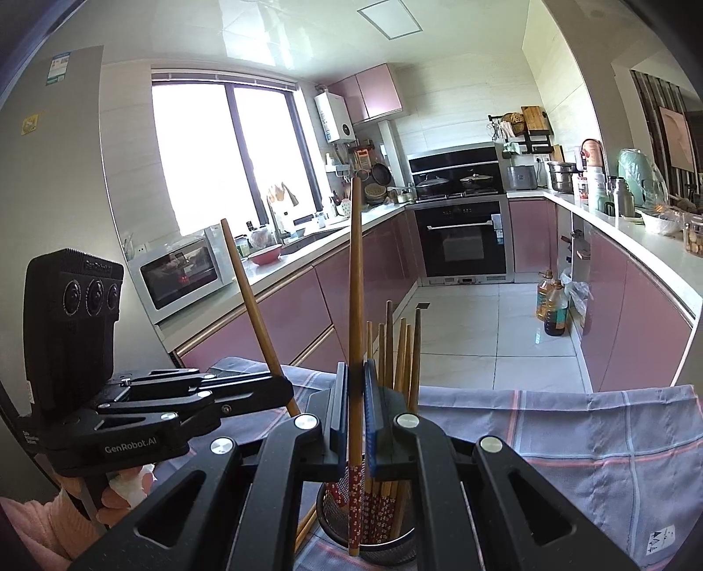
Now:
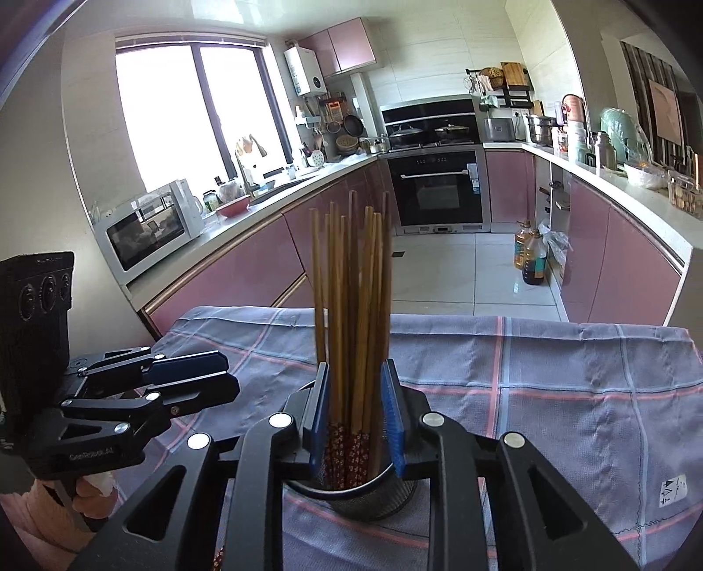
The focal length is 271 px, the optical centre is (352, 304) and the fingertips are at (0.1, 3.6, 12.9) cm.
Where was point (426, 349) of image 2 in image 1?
[449, 420]
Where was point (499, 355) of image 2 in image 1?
[513, 427]
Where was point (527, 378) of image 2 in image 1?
[536, 449]
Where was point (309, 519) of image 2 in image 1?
[337, 562]
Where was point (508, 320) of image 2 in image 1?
[523, 394]
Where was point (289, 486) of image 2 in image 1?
[321, 532]
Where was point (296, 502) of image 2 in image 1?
[326, 548]
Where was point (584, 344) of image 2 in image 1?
[590, 413]
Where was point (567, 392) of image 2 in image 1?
[569, 459]
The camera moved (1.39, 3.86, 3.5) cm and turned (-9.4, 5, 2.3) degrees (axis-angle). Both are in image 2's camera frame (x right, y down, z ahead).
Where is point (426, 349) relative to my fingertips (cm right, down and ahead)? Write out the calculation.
Match in image 1: (449, 420)
Lens distortion: too large to triangulate
Estimated depth: about 29.0 cm
Right of the camera: about 8.2 cm
Down from the camera: about 5.1 cm
Offset = (right, down, depth) - fingertips = (8.2, 5.1, 29.0) - (0.1, 3.6, 12.9) = (8.1, 1.5, 16.1) cm
Between the fingers? no
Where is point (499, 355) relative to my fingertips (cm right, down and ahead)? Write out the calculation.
Match in image 1: (513, 427)
Lens distortion: too large to triangulate
Estimated depth: about 25.0 cm
Right of the camera: about 15.4 cm
Down from the camera: about 5.3 cm
Offset = (right, down, depth) - fingertips = (15.4, 5.3, 25.0) - (0.1, 3.6, 12.9) = (15.3, 1.7, 12.1) cm
Between the fingers? no
